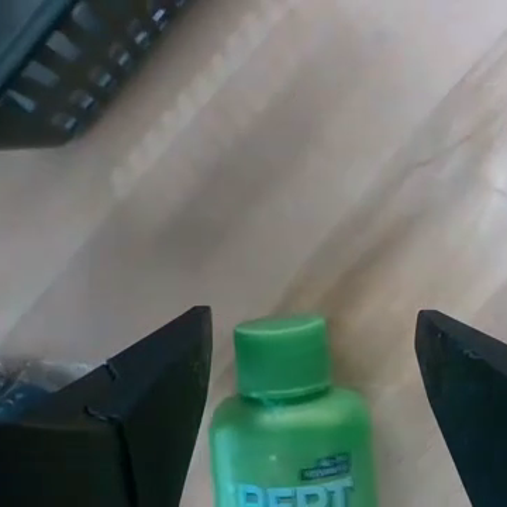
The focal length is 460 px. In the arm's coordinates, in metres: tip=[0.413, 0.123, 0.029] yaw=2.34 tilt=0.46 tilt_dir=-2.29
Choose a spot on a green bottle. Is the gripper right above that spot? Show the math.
Green bottle: at (289, 430)
Where the gripper would land: (314, 337)
Gap right in the picture ≈ -0.006 m
Gap up in the picture ≈ -0.018 m
Picture right, in the arm's axes = (cos(yaw), sin(yaw)) = (cos(2.34), sin(2.34)) = (-0.696, 0.718)
Picture up, in the arm's axes = (-sin(yaw), cos(yaw)) = (-0.718, -0.696)
Move = gap right * picture right + gap up * picture up = -0.006 * (-0.696, 0.718) + (-0.018) * (-0.718, -0.696) = (0.017, 0.008) m
Goal = tip + move = (0.413, 0.123) + (0.017, 0.008) = (0.430, 0.131) m
Length of the move = sqrt(0.017^2 + 0.008^2) = 0.019 m
Lined up (within 0.02 m)? 0.019 < 0.02, so yes
